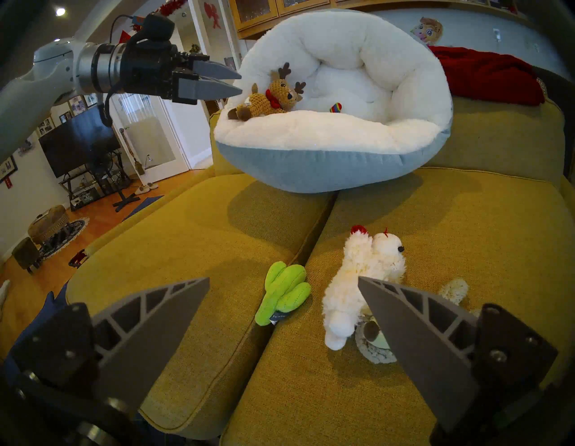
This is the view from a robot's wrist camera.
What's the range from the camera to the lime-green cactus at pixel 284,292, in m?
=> 0.315 m
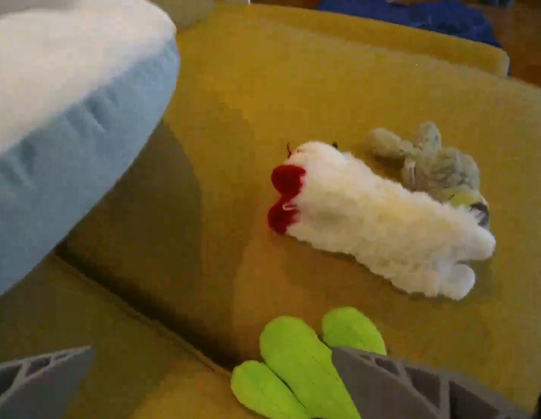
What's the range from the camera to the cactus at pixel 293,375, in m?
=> 0.232 m
